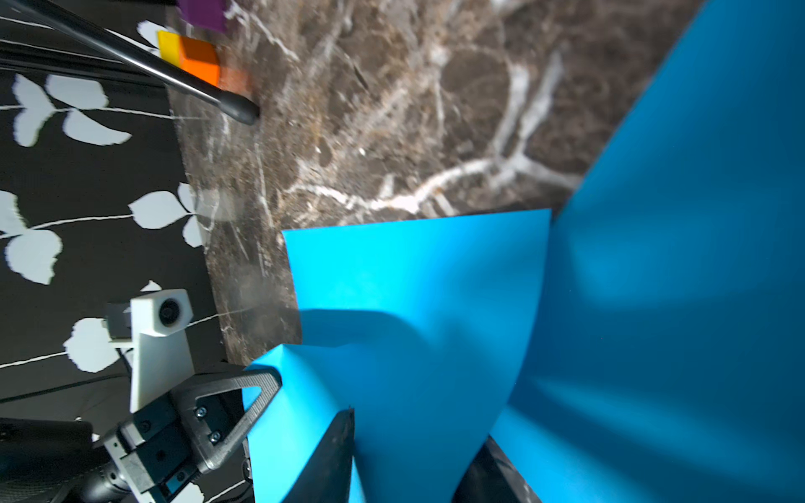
- end-effector offset to the curved paper at (x=435, y=304): right 1.5 cm, up 1.7 cm, forward 3.7 cm
